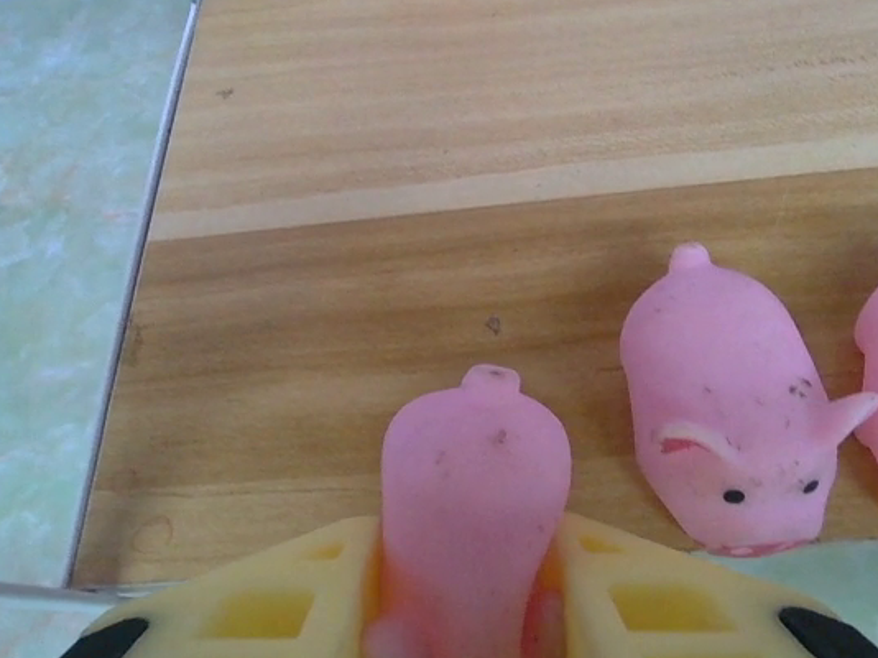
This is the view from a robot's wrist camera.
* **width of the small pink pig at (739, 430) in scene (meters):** 0.04
